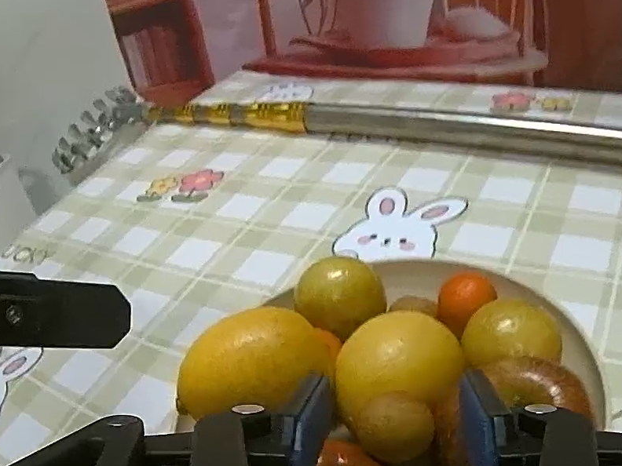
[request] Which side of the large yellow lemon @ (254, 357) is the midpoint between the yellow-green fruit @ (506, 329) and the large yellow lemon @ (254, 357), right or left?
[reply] right
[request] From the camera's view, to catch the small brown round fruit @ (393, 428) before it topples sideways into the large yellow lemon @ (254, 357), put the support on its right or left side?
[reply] left
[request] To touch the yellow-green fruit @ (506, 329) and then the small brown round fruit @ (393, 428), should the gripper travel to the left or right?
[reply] left
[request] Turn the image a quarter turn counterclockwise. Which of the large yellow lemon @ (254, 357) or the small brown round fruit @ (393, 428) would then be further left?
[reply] the large yellow lemon
